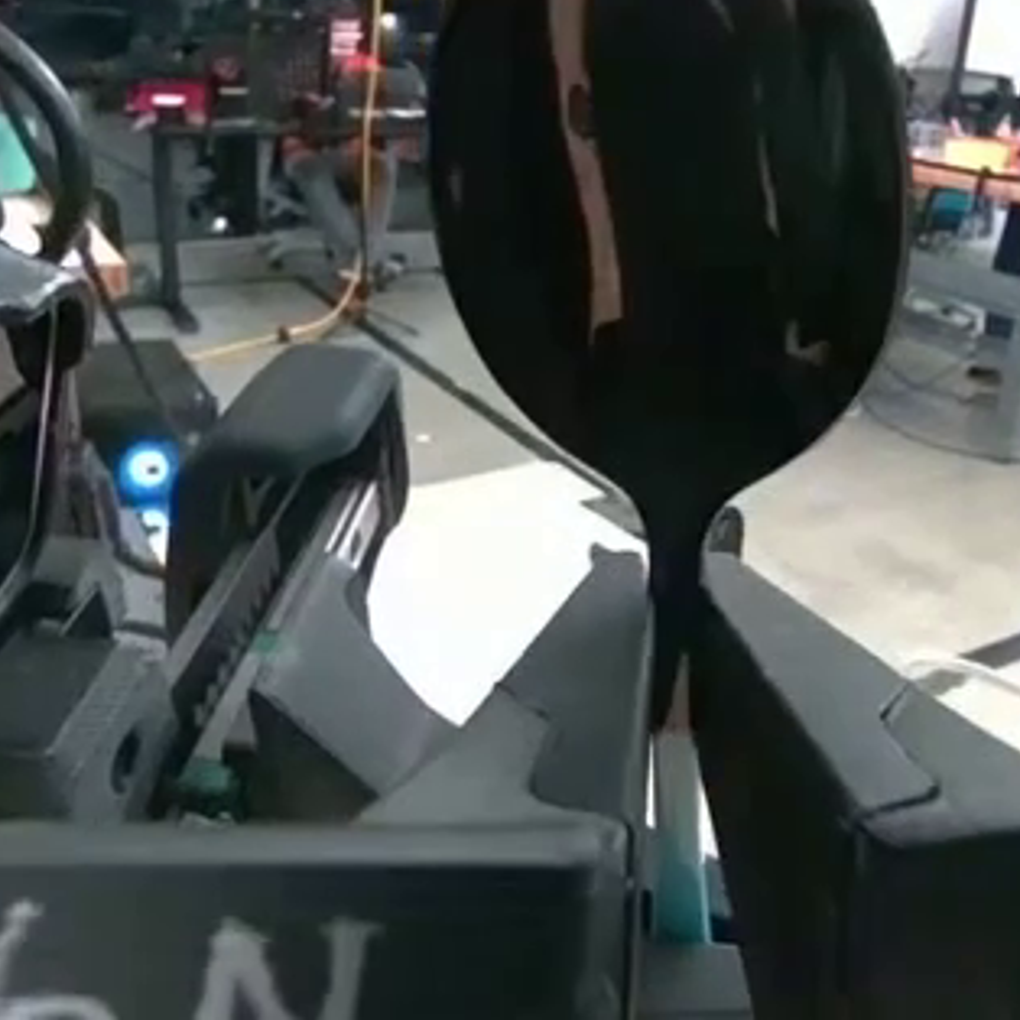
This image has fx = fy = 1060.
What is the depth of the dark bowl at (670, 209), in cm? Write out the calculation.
Physical span ≈ 4.2 cm
Opposite edges: (440, 245), (904, 245)
Apparent span = 904 − 440 = 464 px
Distance = focal length × physical span ÷ apparent span = 1060 × 4.2 ÷ 464 = 9.6 cm
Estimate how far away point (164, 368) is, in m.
2.07
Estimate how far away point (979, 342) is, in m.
3.71
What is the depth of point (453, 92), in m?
0.09
